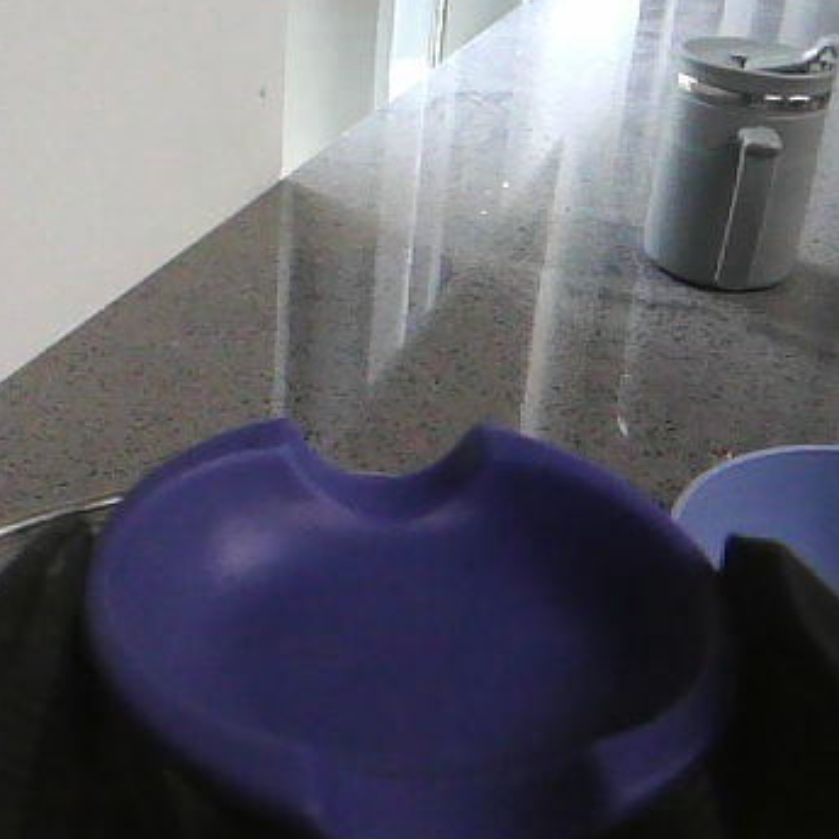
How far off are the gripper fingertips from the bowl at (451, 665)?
Roughly 1.4cm.
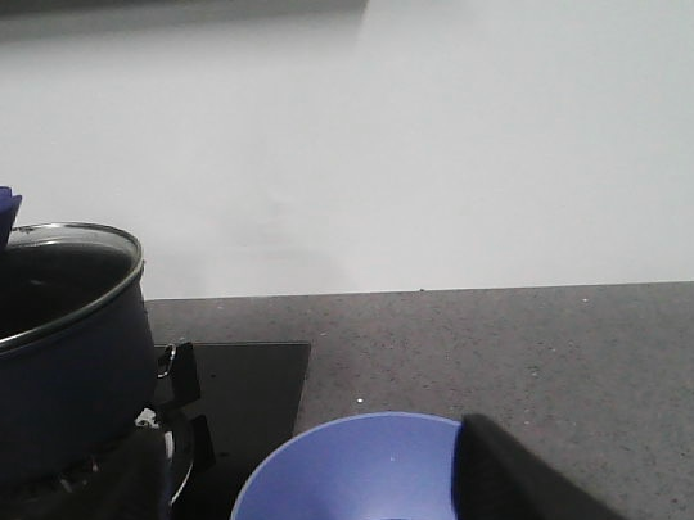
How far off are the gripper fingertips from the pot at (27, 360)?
Roughly 23.2cm.
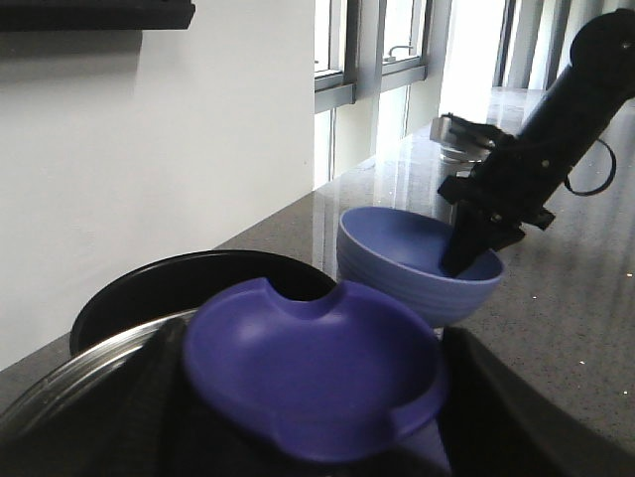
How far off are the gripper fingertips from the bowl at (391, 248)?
Roughly 36.8cm.
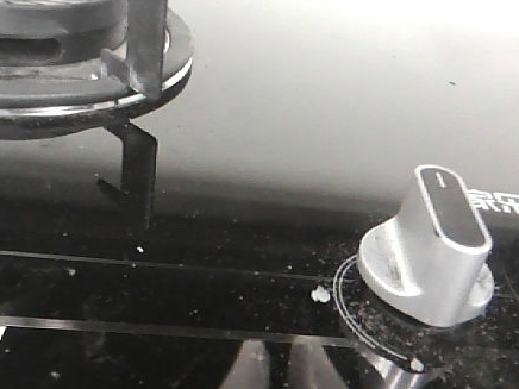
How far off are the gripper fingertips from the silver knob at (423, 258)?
Roughly 7.1cm.
